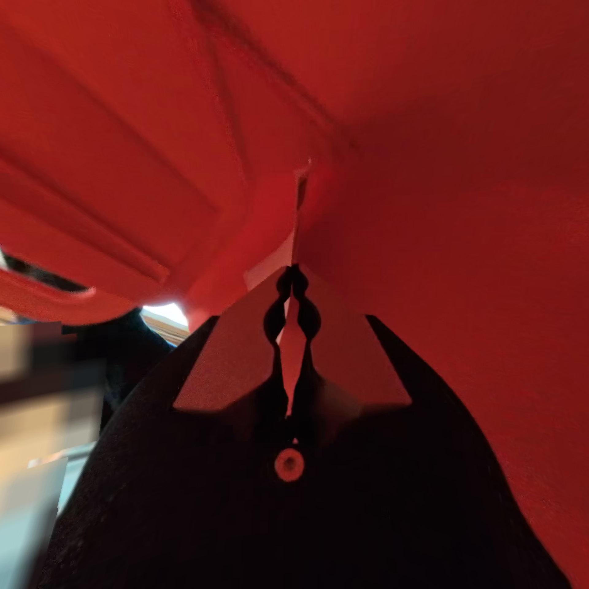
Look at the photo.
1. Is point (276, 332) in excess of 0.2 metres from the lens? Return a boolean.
False
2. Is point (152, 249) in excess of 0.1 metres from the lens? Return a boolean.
True
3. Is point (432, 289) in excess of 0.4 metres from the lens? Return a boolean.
False
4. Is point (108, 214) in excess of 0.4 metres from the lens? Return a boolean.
False
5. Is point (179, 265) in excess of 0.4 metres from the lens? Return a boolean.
False
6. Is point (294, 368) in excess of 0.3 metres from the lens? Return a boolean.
False
